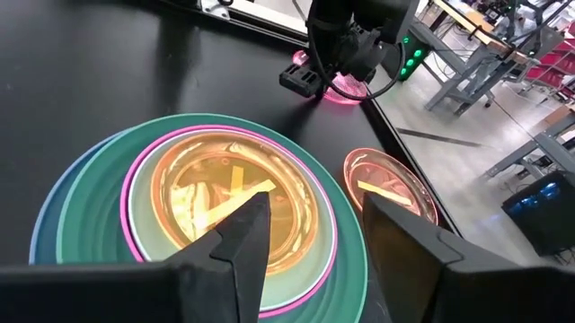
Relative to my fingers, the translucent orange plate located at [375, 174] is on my right.
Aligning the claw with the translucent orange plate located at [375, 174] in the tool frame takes 12.8 centimeters right and 12.4 centimeters down.
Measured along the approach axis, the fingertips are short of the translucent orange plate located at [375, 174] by 31.7 centimeters.
